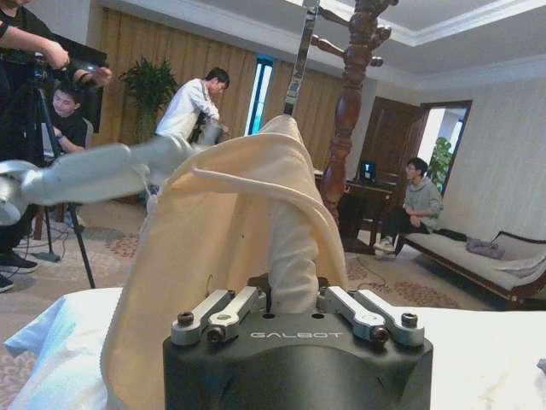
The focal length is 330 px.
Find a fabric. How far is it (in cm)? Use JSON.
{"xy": [423, 196], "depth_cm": 379.7}
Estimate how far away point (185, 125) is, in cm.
305.5
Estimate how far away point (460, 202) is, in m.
4.22
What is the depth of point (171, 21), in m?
4.28
